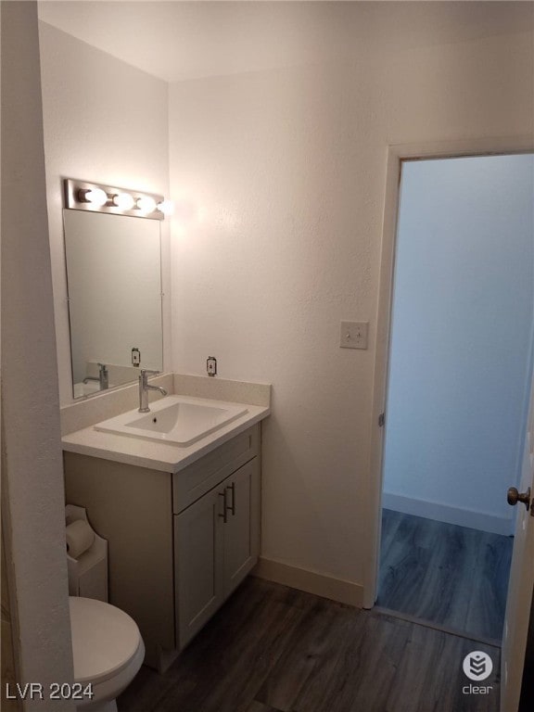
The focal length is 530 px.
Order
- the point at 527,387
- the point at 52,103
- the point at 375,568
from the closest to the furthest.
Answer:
the point at 52,103
the point at 375,568
the point at 527,387

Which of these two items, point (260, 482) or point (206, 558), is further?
point (260, 482)

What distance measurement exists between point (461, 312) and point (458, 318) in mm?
36

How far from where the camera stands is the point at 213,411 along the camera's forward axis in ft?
8.36

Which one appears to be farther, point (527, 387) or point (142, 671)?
point (527, 387)

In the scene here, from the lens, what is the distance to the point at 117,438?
2.16m

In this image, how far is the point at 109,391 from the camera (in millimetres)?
2408

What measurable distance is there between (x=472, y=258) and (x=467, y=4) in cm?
156

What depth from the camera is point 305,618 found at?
2.43 metres

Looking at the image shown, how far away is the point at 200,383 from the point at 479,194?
6.20 ft

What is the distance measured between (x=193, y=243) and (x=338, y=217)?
0.76m

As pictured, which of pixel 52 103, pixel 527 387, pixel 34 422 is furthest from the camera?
pixel 527 387

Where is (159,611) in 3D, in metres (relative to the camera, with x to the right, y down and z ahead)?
(-0.42, 1.00, 2.08)

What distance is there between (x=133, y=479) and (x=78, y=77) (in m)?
1.59

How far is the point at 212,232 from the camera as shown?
260 centimetres

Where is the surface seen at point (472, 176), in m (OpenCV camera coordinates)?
(1.16, -1.01, 3.00)

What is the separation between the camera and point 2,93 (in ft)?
2.36

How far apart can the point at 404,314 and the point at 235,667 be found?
2130 millimetres

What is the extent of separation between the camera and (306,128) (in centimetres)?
231

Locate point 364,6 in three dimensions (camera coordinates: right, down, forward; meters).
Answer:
(0.32, -1.13, 1.71)

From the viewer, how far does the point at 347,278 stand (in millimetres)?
2334

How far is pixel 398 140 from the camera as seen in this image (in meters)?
2.15
